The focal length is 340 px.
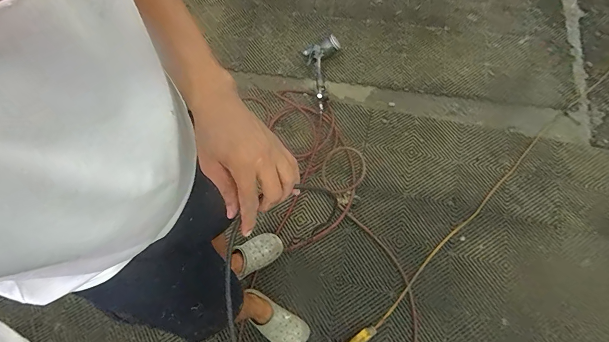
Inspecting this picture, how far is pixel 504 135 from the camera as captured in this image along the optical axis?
1.480 metres

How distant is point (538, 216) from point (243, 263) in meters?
1.179

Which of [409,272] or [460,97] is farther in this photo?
[460,97]

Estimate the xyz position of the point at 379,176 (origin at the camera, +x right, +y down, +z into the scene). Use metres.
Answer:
(0.325, 0.026, 1.477)

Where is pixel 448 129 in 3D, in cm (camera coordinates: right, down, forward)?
(65.1, -18.7, 154.4)

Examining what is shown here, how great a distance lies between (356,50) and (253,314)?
131.5 centimetres

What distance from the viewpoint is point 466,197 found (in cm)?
140.6

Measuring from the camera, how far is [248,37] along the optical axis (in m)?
1.805

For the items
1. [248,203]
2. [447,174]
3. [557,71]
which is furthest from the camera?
[557,71]

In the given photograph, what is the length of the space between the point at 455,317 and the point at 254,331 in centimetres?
72.8

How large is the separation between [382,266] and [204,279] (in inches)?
25.90

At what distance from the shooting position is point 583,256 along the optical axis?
1298mm

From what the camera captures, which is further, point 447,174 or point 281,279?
point 447,174

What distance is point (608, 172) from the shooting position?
141.4 cm

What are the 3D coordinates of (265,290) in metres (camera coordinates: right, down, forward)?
(-0.149, 0.450, 1.291)

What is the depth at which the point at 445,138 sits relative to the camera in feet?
5.004

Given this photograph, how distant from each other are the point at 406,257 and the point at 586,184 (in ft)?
2.663

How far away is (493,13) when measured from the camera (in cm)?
176.3

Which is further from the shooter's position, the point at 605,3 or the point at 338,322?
the point at 605,3

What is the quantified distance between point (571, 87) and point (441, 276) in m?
1.083

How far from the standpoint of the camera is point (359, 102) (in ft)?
5.361

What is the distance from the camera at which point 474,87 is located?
5.366ft

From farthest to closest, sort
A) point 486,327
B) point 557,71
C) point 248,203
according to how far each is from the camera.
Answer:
point 557,71 > point 486,327 > point 248,203
